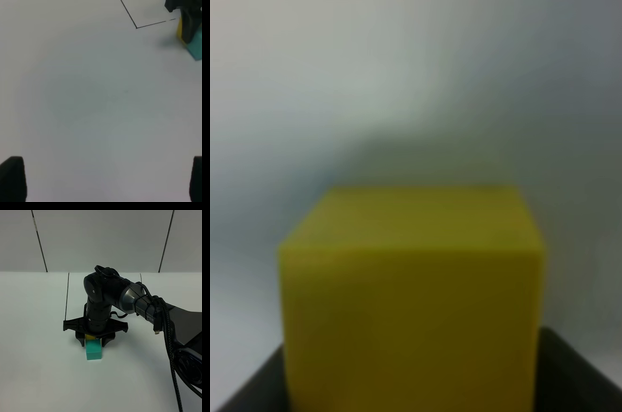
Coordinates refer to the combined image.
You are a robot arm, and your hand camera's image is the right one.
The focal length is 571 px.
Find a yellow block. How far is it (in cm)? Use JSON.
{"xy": [413, 309], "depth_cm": 9.7}
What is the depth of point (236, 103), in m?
0.125
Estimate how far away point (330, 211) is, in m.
0.115
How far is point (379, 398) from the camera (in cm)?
10.3
